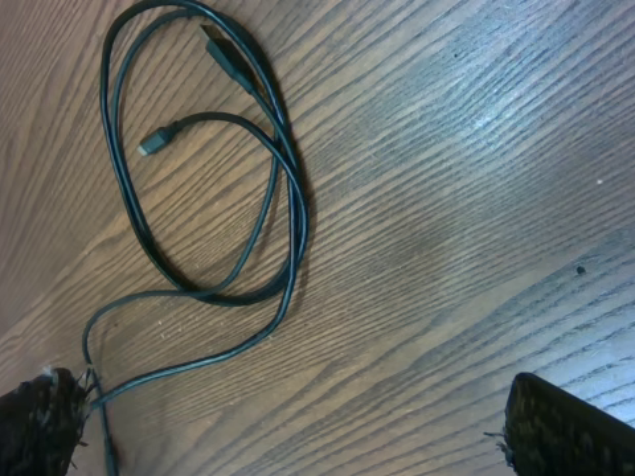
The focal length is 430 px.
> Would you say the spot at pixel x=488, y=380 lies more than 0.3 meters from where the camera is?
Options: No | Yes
No
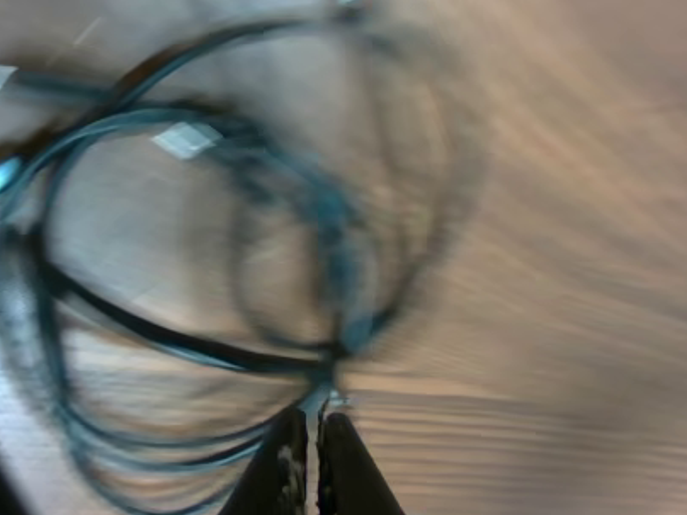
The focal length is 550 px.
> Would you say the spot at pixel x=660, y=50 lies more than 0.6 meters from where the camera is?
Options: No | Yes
No
